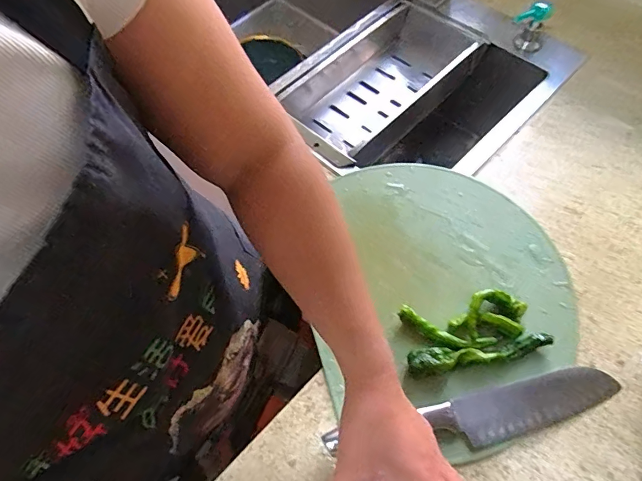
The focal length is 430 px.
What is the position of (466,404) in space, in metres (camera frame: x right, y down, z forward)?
(0.140, 0.158, 0.417)

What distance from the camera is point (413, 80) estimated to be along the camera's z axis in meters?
0.736

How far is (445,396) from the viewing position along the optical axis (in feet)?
1.387

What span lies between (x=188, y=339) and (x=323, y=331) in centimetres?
10.1

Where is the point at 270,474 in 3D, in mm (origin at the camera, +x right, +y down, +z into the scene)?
(-49, 225, 416)

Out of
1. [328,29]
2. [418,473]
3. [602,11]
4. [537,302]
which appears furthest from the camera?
[328,29]

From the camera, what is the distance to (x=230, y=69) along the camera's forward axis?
0.271 meters

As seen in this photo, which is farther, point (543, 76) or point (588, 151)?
point (543, 76)

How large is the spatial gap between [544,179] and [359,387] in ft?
1.291

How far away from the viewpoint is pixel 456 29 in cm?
70.6

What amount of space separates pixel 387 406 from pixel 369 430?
22 mm

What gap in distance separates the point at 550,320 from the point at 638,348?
8.8 centimetres

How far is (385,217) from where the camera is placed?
54.3 centimetres

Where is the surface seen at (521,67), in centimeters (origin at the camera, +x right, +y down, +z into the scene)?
(30.6, -26.3, 65.8)

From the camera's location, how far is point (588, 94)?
2.080 feet

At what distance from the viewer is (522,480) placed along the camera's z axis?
0.401 meters

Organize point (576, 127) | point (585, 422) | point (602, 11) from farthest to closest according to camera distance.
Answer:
1. point (602, 11)
2. point (576, 127)
3. point (585, 422)

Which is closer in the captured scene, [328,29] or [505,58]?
[505,58]

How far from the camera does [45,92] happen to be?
16.7cm

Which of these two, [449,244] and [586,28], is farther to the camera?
[586,28]

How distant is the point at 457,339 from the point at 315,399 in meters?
0.159

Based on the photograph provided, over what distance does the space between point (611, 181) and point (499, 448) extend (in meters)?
0.367

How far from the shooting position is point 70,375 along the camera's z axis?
8.86 inches
